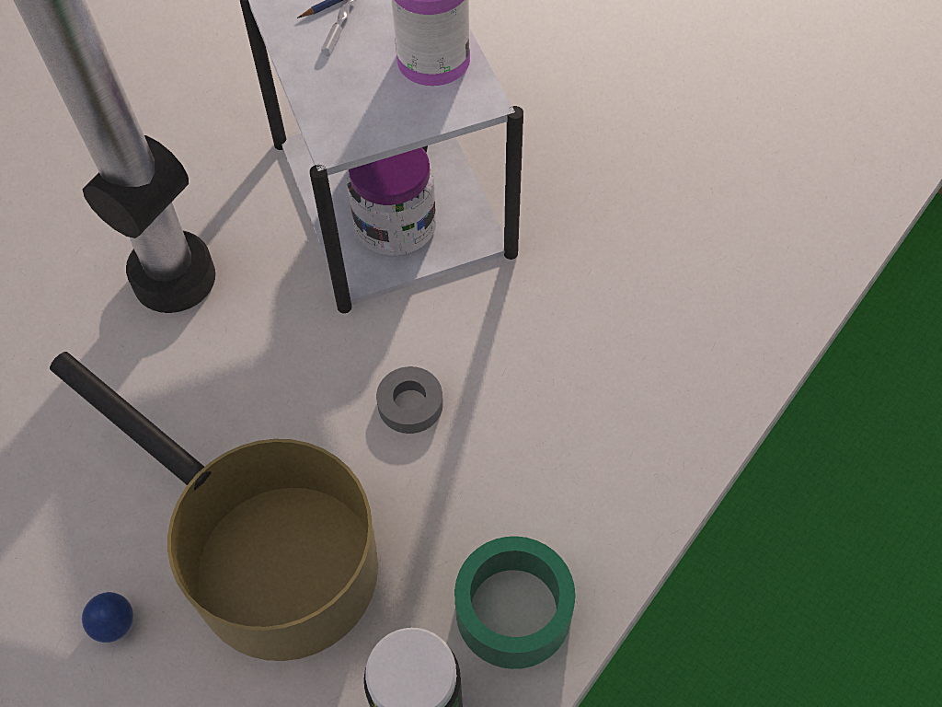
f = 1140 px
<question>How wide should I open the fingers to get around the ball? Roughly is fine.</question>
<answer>41 millimeters</answer>
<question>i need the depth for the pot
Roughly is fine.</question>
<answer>1047 millimeters</answer>
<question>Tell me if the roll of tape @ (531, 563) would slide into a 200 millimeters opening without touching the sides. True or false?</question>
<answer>True</answer>
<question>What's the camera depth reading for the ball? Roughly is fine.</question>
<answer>971 millimeters</answer>
